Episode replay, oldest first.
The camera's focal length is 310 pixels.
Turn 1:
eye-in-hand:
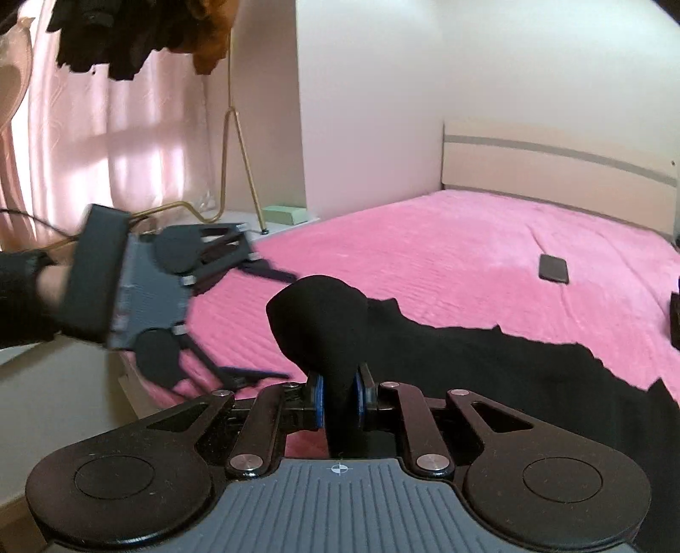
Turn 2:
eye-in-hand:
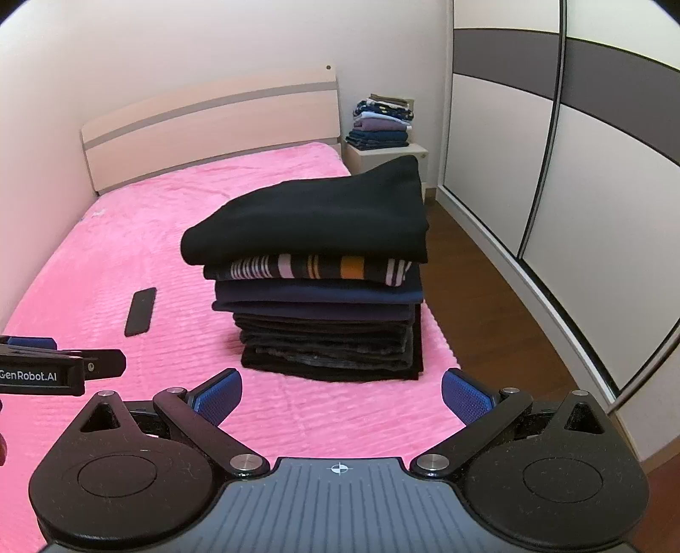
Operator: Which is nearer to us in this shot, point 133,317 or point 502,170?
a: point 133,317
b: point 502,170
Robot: a
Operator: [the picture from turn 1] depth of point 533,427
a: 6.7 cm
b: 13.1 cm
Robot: a
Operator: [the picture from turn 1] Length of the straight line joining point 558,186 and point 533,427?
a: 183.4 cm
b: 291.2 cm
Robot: a
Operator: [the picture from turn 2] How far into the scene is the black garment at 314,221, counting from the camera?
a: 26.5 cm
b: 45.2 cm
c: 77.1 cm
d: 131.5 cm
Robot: b
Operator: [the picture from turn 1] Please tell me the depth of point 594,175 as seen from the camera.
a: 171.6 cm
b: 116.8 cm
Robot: b
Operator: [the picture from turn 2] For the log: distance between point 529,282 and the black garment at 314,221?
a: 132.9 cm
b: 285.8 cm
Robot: a
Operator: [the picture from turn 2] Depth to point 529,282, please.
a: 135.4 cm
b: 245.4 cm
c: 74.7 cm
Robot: a
